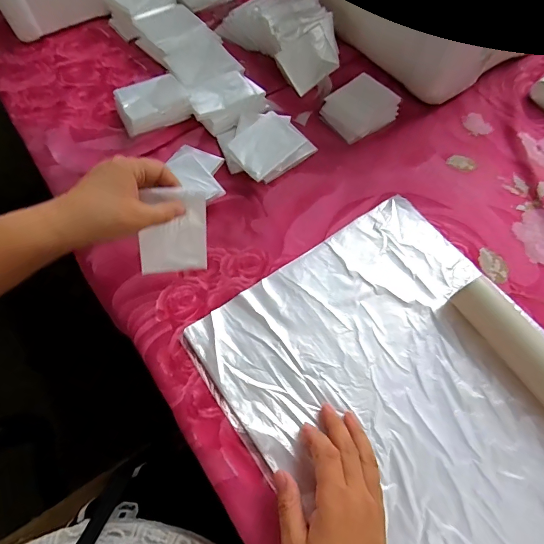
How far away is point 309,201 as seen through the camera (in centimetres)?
43.9

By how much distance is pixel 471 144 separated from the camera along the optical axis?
47.9 cm

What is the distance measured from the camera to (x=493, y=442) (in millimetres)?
328

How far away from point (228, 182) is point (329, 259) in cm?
15.3

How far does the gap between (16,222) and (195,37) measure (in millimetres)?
390

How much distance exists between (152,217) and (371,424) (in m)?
0.27

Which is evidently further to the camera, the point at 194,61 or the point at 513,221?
the point at 194,61

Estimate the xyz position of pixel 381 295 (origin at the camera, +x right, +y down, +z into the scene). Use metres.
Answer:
(0.115, 0.024, 0.390)

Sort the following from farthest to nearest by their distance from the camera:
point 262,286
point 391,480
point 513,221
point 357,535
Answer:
point 513,221 > point 262,286 > point 391,480 > point 357,535

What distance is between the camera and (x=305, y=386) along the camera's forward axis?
352 millimetres

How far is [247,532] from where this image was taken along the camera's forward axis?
310mm

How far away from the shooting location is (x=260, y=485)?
0.32 m

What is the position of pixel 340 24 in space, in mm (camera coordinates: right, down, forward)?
(98, -353, 527)

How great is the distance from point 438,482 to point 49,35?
0.77 meters

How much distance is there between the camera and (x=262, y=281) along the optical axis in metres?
0.40

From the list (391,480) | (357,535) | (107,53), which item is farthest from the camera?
(107,53)

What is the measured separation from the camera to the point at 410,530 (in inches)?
11.97

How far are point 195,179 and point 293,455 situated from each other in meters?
0.30

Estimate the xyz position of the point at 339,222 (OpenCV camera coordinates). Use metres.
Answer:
(0.078, -0.058, 0.429)

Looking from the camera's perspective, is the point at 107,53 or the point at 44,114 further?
the point at 107,53

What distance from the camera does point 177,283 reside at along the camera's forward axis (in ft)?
1.30

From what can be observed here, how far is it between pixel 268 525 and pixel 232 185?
34.3 cm
